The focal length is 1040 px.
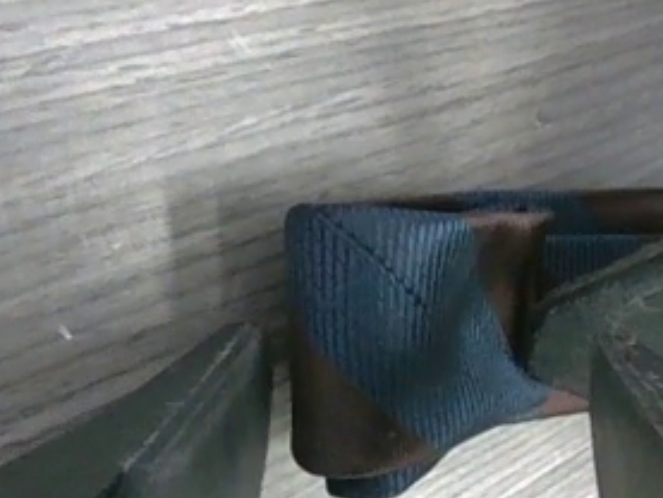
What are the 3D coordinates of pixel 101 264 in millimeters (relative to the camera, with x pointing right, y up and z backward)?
(-30, -2, -142)

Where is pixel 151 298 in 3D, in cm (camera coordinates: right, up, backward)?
(-2.4, -0.7, -14.7)

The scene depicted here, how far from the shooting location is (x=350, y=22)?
16.3cm

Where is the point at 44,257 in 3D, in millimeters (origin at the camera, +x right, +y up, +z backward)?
(-36, -1, -137)

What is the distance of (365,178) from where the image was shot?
0.546 ft

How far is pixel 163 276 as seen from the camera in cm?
14.7

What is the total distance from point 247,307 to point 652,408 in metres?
0.067

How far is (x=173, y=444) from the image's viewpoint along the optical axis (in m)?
0.105

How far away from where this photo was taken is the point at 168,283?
148mm

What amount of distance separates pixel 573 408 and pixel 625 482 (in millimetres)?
66

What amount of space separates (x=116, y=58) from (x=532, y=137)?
0.267ft

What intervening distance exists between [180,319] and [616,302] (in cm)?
6.5

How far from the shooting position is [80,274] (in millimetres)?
140

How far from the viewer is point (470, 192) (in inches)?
7.08

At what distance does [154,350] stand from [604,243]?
0.086 metres

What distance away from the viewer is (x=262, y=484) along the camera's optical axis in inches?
6.06

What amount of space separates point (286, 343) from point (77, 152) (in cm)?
4.3

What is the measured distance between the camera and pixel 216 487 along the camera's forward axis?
12.4cm

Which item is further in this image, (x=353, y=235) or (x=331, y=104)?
(x=331, y=104)
